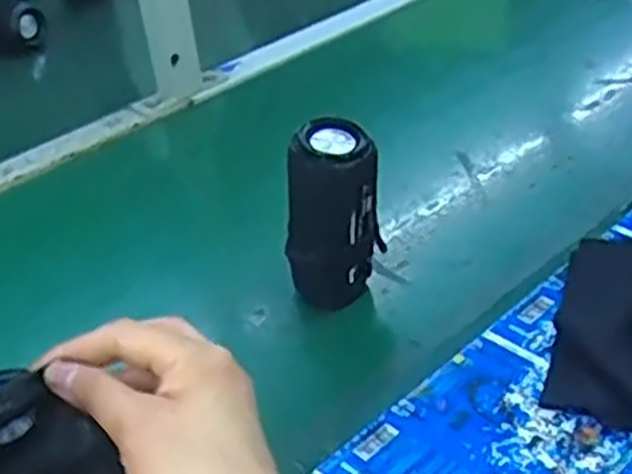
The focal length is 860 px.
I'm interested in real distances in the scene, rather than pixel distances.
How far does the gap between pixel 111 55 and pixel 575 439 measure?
0.984m

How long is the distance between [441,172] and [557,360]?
27.4 cm

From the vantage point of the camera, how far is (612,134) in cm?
88.9

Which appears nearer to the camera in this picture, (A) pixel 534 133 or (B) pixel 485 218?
(B) pixel 485 218

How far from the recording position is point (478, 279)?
2.370 feet

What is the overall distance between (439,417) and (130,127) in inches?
20.87

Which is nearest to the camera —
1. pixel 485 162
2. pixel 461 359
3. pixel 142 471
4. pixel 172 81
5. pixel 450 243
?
pixel 142 471

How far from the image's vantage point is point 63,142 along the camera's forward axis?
912 mm

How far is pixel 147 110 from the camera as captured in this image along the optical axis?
96.5 cm

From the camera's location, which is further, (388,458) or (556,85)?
(556,85)

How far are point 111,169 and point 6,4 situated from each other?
1.020ft

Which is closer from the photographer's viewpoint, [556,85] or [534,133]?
[534,133]

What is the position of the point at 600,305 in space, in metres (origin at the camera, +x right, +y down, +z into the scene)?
(0.203, 0.049, 0.621)

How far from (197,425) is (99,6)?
1055 mm

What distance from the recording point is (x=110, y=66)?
132.2cm

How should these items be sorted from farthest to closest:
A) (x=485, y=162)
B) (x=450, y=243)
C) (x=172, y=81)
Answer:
(x=172, y=81) → (x=485, y=162) → (x=450, y=243)

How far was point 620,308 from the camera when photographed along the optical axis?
0.614 meters

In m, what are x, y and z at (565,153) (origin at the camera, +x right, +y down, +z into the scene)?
(0.248, -0.083, 0.865)

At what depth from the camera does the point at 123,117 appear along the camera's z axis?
3.130ft

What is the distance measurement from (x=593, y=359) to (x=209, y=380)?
0.326 meters

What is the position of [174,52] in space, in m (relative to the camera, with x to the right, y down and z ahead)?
(-0.153, -0.200, 0.933)

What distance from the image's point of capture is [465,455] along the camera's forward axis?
549 millimetres

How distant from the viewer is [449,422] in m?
0.573
